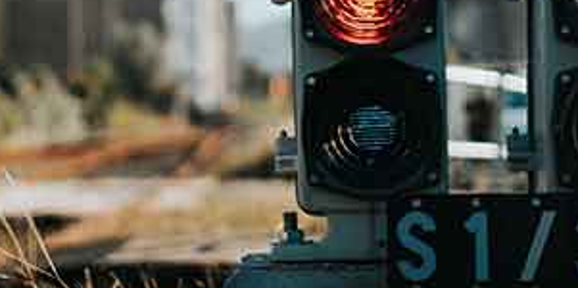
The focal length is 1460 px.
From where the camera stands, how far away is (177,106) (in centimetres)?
5309

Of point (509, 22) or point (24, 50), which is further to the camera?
point (24, 50)

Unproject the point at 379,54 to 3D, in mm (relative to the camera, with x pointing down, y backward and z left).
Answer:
(-178, -2924, -180)

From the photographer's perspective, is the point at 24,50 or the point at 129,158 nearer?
the point at 129,158

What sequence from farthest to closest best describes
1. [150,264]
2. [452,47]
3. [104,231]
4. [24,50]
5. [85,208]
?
[24,50], [452,47], [85,208], [104,231], [150,264]

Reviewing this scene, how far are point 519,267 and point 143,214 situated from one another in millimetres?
10310

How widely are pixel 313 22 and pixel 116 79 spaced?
44.6 m

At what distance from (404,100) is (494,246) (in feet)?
1.20

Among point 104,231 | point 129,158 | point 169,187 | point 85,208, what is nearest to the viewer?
point 104,231

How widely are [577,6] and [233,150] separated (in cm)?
2653

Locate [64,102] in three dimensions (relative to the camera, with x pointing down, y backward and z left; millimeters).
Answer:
(-1024, -36151, 5588)

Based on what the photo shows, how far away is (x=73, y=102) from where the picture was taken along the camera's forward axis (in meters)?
37.7

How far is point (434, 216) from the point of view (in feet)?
9.10

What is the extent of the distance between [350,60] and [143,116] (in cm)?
4422

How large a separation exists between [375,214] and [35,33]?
153 ft

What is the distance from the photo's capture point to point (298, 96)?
9.68 ft

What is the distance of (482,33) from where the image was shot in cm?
2974

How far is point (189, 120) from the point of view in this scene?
57244mm

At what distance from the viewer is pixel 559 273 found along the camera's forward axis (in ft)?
9.14

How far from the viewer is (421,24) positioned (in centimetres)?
293

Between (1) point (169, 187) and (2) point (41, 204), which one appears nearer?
(2) point (41, 204)

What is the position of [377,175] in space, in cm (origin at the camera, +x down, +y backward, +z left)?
(6, -296, -18)

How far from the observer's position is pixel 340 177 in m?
2.96
